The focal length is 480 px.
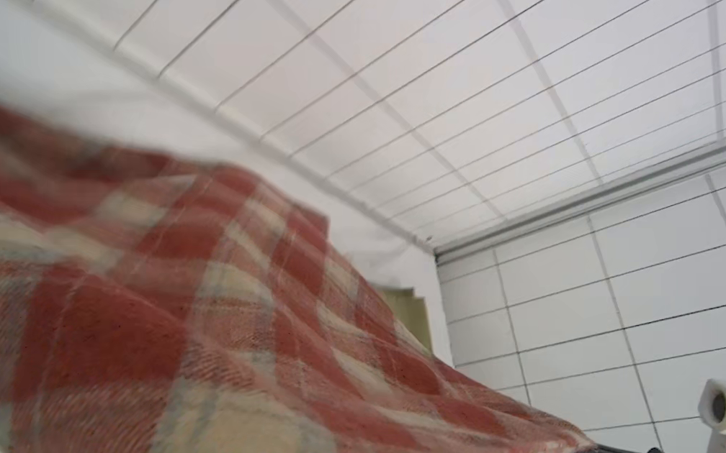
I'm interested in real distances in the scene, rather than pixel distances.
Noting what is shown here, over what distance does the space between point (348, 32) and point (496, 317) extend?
0.57 meters

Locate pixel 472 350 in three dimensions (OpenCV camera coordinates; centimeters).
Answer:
(19.2, 21.5, 91.6)

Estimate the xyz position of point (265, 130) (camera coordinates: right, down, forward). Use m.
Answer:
(-0.127, -0.113, 0.620)

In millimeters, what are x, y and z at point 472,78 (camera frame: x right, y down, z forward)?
(121, -158, 613)

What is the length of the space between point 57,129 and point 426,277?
0.69 m

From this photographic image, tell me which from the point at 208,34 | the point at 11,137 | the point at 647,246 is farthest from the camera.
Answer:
the point at 647,246

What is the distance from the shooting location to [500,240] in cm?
94.0

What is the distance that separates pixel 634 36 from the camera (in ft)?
1.96

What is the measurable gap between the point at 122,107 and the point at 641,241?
772 mm

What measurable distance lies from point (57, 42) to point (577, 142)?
0.66m

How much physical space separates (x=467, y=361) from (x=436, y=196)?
298 millimetres

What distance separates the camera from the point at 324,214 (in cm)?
67.5

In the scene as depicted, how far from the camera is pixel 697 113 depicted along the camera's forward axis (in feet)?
2.41

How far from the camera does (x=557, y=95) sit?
0.66 m

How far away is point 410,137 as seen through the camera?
687 millimetres

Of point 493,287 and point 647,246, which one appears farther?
point 493,287

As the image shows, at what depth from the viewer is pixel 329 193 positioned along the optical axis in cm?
71.4

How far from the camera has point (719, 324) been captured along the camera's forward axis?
0.76 meters

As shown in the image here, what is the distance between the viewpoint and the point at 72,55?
394 millimetres

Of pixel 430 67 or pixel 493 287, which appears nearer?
pixel 430 67

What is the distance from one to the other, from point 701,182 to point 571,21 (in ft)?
1.33

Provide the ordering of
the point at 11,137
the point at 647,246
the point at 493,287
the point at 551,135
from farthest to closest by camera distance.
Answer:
the point at 493,287, the point at 647,246, the point at 551,135, the point at 11,137

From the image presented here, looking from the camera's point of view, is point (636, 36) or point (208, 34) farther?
point (636, 36)
